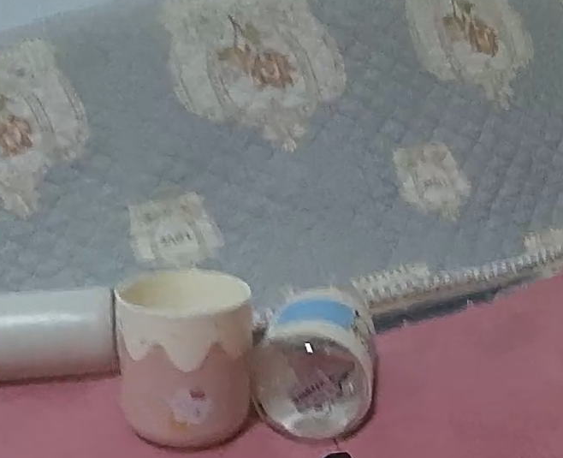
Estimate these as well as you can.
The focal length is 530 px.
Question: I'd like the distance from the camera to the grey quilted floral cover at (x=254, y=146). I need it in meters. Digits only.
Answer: 0.555

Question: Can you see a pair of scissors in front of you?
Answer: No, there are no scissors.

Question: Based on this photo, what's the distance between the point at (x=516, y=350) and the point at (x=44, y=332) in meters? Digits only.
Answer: 0.367

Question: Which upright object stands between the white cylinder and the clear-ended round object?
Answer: Cup

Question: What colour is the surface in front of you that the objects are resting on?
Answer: Pinkish red

